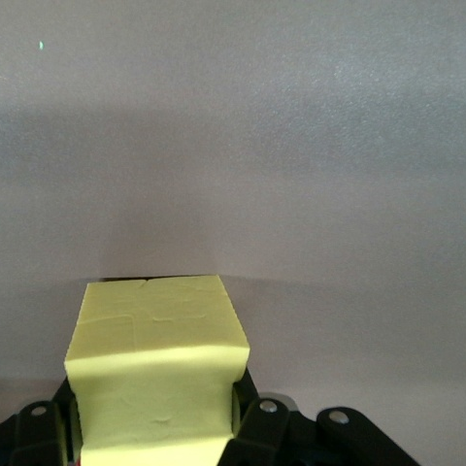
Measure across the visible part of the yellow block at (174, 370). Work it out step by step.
True span ~ 5.9 cm
Edge pixels: (67, 370), (243, 370)
Span in pixels = 243 - 67 = 176 px
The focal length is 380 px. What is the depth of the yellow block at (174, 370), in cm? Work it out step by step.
Depth = focal length * true span / span in pixels = 380 * 5.9 / 176 = 12.7 cm
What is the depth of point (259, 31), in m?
0.151
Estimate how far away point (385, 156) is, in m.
0.165
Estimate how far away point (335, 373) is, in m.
0.197
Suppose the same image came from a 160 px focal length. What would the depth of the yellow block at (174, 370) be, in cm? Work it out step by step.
Depth = focal length * true span / span in pixels = 160 * 5.9 / 176 = 5.4 cm
